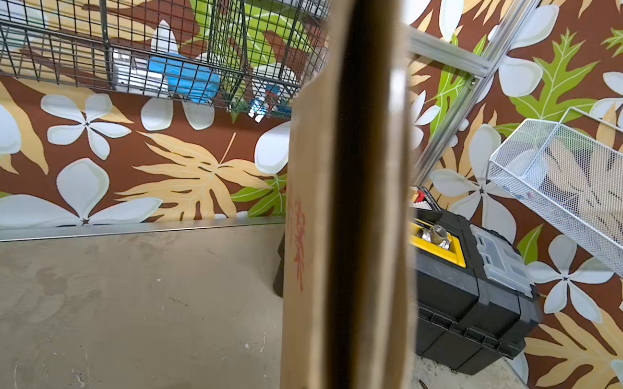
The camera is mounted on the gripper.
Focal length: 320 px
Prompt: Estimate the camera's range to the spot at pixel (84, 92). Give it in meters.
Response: 0.443

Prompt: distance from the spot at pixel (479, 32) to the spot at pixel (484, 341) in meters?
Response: 0.557

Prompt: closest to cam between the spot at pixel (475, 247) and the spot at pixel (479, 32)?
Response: spot at pixel (475, 247)

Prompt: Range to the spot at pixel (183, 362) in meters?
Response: 0.412

